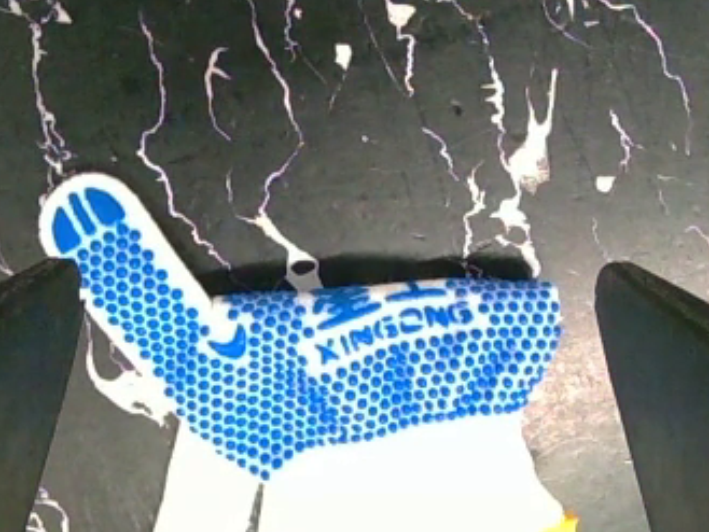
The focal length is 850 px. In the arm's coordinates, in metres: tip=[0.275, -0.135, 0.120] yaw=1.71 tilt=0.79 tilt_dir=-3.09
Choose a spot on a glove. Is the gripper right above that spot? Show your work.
Glove: at (365, 403)
Going straight down, the gripper lands at: (309, 204)
Offset right in the picture: about 0.015 m
Offset up in the picture: about -0.056 m
Picture right, in the arm's axes = (cos(yaw), sin(yaw)) = (cos(1.71), sin(1.71)) = (-0.139, 0.990)
Picture up, in the arm's axes = (-sin(yaw), cos(yaw)) = (-0.990, -0.139)
Move = offset right * picture right + offset up * picture up = 0.015 * (-0.139, 0.990) + (-0.056) * (-0.990, -0.139) = (0.053, 0.023) m
Target = tip + move = (0.275, -0.135) + (0.053, 0.023) = (0.328, -0.112) m
Distance to move = sqrt(0.053^2 + 0.023^2) = 0.058 m
Lined up (within 0.02 m)? 0.058 >= 0.02, so no
